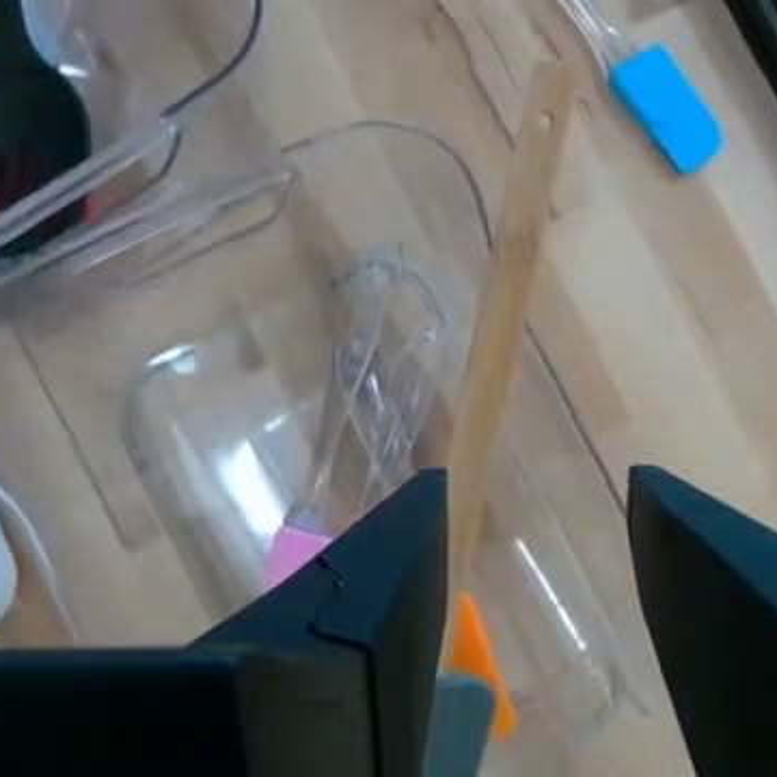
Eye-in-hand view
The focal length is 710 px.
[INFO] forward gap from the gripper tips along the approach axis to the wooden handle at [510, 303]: 12.1 centimeters.
